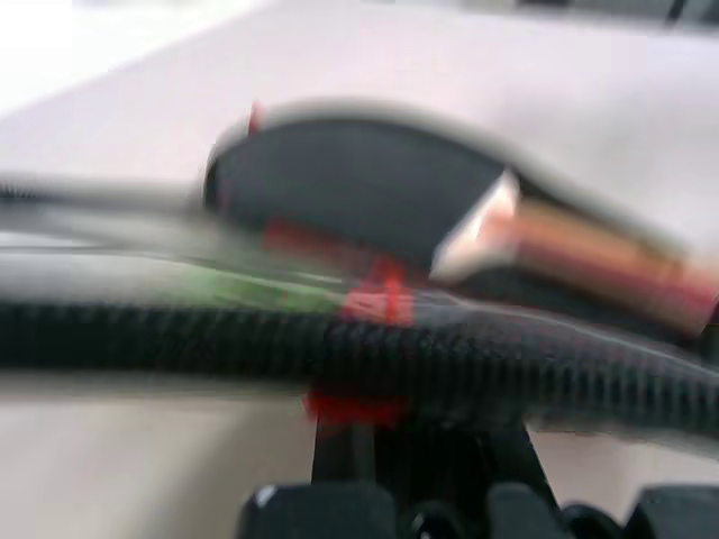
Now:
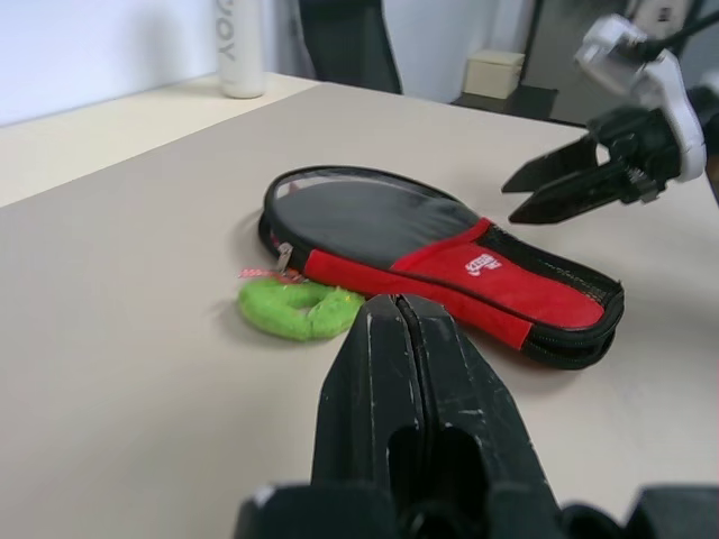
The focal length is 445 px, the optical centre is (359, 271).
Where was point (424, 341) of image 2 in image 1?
on the gripper
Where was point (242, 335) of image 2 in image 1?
hidden
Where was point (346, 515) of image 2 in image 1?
on the gripper
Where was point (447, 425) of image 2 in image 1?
on the gripper
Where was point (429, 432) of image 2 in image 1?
on the gripper
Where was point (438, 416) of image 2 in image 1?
on the gripper
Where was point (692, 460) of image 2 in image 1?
out of view
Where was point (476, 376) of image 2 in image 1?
on the gripper
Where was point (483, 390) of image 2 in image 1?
on the gripper
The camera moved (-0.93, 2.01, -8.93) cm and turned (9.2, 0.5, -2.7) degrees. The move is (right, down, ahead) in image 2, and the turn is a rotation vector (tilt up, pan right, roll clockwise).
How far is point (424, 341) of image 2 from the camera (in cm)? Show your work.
Match in image 1: it moves with the camera, so can't triangulate
Estimated depth ≈ 7.2 cm
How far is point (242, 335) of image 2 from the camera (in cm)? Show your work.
Match in image 1: hidden, so can't triangulate
Estimated depth ≈ 27.2 cm
